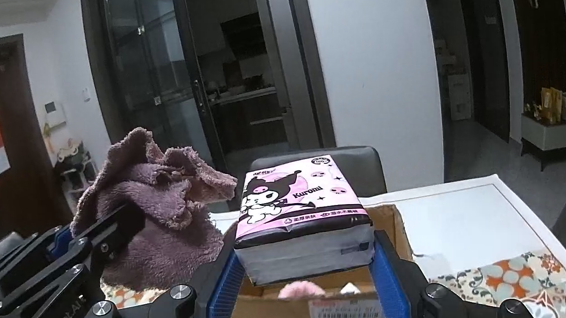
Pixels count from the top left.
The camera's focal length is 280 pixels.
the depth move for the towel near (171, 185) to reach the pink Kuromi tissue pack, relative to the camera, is closer
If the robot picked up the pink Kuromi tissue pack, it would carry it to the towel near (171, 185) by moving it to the left in the frame.
